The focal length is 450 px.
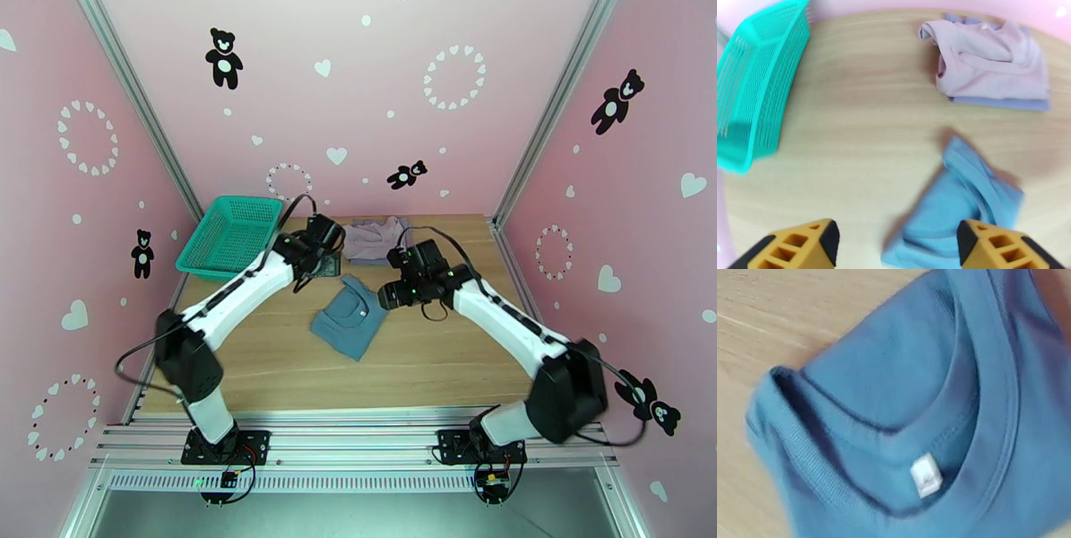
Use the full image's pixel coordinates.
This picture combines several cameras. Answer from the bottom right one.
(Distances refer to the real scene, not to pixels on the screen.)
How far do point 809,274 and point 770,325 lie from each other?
51 mm

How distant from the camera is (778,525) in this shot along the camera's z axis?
0.312 metres

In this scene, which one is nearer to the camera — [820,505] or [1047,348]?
[1047,348]

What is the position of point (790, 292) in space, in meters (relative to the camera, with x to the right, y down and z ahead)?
(-0.085, -0.087, 0.338)

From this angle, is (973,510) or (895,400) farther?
(895,400)

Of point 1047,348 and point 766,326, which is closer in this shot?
point 1047,348

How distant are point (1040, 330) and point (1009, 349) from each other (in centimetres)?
2.2

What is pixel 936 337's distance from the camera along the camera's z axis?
0.791 ft

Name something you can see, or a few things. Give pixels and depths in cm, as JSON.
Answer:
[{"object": "white tag", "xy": [925, 474], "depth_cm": 23.7}]

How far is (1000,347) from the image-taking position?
20.4cm

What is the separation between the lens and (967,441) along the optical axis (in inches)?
8.80

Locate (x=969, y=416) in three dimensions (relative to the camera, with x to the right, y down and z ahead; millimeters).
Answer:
(38, 6, 222)

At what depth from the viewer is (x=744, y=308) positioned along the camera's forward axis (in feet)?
1.203

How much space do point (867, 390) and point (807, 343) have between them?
0.266 feet

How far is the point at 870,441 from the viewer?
260 millimetres

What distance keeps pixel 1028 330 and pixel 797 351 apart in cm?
18.0

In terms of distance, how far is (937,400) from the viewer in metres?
0.233

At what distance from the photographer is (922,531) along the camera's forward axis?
0.236 meters
